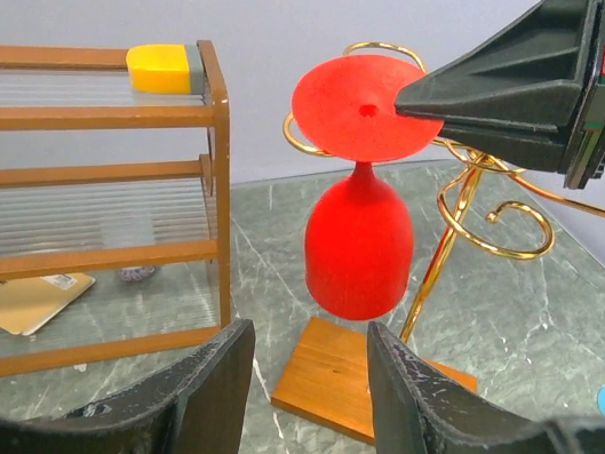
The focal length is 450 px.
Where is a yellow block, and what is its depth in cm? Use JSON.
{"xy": [158, 65], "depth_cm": 31.7}
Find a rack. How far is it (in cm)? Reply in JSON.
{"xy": [198, 237], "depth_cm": 44.3}
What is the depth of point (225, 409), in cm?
10.9
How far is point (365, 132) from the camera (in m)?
0.210
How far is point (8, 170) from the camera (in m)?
0.444
